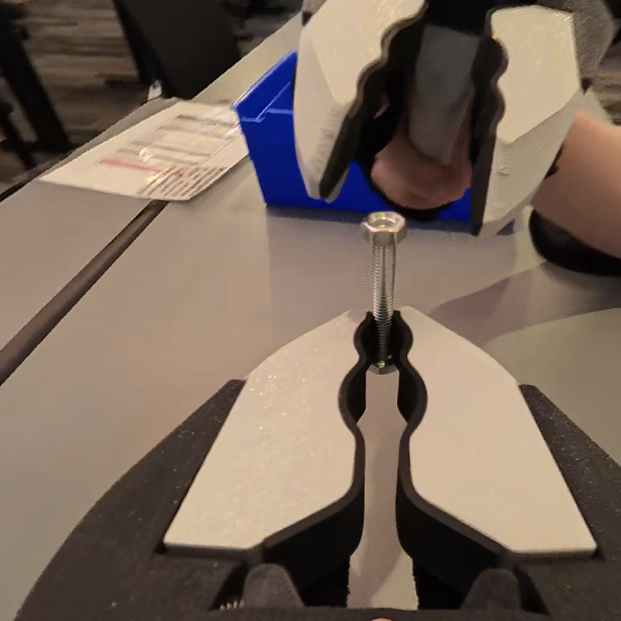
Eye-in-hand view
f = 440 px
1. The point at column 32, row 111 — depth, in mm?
2304 mm
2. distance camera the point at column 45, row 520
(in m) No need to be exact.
0.26 m
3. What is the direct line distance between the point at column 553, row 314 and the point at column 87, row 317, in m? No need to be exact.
0.38 m
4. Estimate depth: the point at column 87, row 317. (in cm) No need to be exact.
39 cm
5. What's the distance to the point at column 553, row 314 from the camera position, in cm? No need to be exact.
34 cm
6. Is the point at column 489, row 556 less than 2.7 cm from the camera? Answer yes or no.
no
